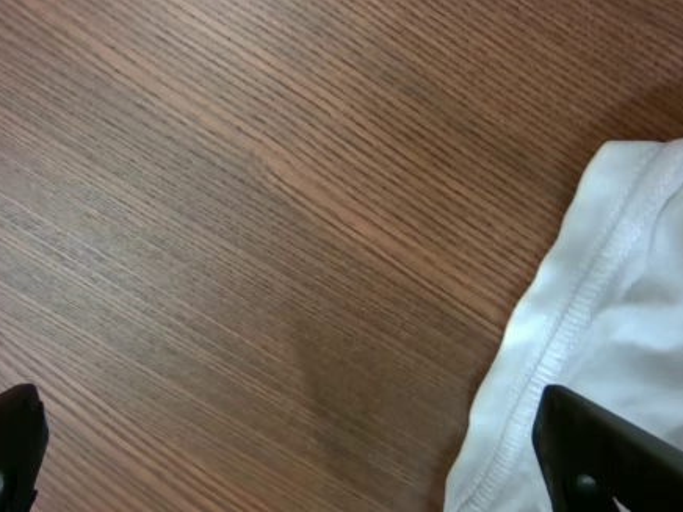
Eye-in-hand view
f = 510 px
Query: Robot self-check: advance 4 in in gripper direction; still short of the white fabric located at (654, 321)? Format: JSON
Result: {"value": false}
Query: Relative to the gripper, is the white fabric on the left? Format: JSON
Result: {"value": false}
